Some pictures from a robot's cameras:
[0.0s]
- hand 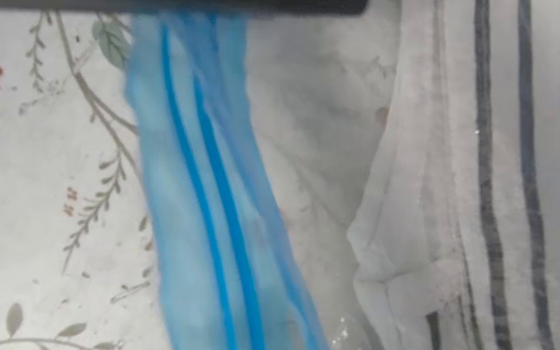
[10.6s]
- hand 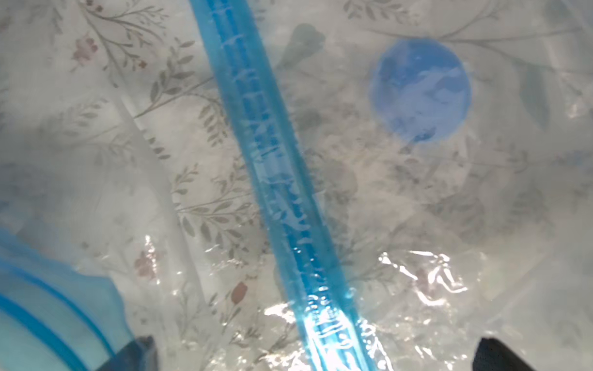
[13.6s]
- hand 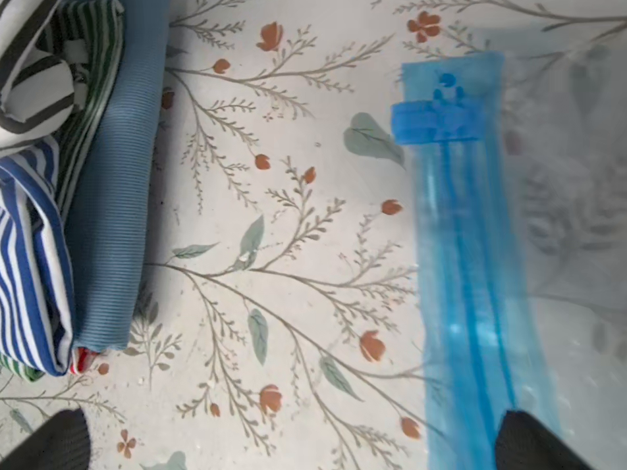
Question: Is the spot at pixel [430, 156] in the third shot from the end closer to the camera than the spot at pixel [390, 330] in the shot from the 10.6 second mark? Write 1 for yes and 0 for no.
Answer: 1

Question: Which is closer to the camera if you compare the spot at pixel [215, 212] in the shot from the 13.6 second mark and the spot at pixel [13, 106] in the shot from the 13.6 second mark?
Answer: The spot at pixel [13, 106] in the shot from the 13.6 second mark.

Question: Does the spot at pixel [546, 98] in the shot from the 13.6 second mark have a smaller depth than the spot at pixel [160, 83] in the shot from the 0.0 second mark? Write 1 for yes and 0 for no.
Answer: 0

